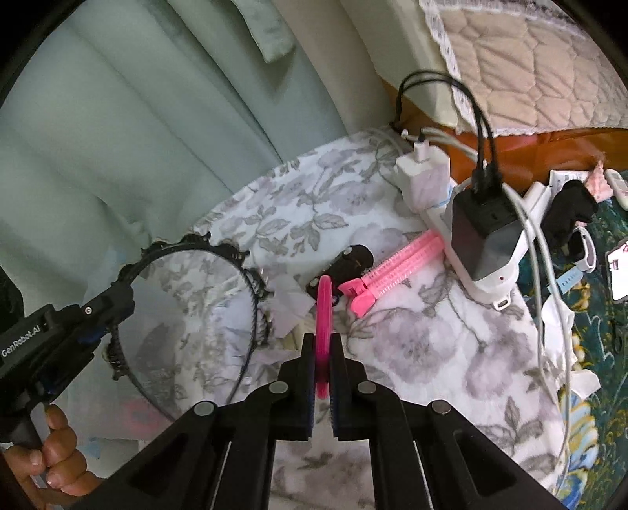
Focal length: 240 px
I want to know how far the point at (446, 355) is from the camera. about 172 mm
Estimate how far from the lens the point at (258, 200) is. about 407 mm
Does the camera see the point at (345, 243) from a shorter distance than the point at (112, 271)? yes
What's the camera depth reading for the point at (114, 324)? about 124 mm
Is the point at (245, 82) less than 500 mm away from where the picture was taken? yes
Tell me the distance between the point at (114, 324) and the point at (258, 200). about 332 mm
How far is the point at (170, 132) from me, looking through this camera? about 310 mm
